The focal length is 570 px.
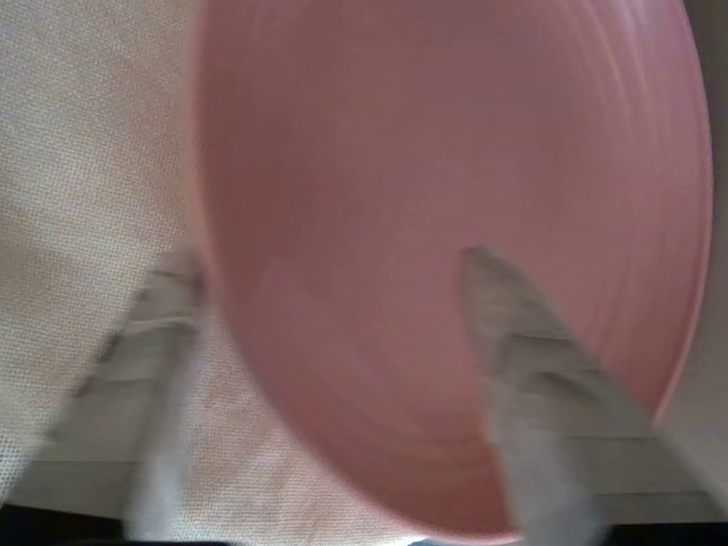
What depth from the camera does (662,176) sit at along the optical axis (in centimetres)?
20.9

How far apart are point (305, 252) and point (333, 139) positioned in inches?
1.19

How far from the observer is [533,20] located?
0.606 ft

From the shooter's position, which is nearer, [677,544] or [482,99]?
[677,544]

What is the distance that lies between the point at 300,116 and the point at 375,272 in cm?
4.6

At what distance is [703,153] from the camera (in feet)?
0.696

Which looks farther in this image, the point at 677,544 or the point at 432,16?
the point at 432,16

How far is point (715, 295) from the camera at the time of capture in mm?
232

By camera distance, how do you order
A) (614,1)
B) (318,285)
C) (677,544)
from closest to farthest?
(677,544), (318,285), (614,1)

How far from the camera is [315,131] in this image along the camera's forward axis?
0.479 feet

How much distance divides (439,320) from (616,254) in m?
0.076

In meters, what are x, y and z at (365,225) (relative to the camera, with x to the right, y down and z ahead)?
(0.000, -0.013, 0.156)

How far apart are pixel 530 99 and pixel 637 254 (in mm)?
67

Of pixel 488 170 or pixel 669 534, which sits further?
pixel 488 170

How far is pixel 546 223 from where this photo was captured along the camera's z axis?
191 mm

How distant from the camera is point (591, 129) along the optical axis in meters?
0.200

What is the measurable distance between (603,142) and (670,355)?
0.075m

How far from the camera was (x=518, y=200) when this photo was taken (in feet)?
0.605

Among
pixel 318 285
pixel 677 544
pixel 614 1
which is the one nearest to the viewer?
pixel 677 544

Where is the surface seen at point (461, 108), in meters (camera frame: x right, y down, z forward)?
(0.028, -0.047, 0.171)

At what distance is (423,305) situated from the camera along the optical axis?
0.539 feet

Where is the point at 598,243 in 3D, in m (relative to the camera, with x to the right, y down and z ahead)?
(0.077, -0.010, 0.201)

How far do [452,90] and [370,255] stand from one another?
2.15 inches
